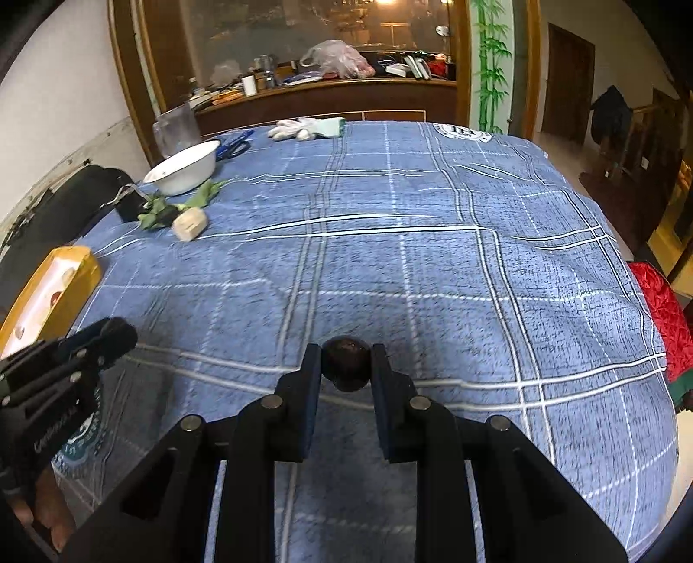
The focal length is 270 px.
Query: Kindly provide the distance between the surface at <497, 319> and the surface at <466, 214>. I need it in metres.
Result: 0.124 m
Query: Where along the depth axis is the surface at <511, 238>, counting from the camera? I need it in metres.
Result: 0.204 m
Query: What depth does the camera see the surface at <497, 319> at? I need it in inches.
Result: 6.6 in
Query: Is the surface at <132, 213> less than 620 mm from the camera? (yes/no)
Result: Yes
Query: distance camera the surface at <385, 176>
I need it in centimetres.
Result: 31.7 cm
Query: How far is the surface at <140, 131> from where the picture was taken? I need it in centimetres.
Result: 90.0 cm
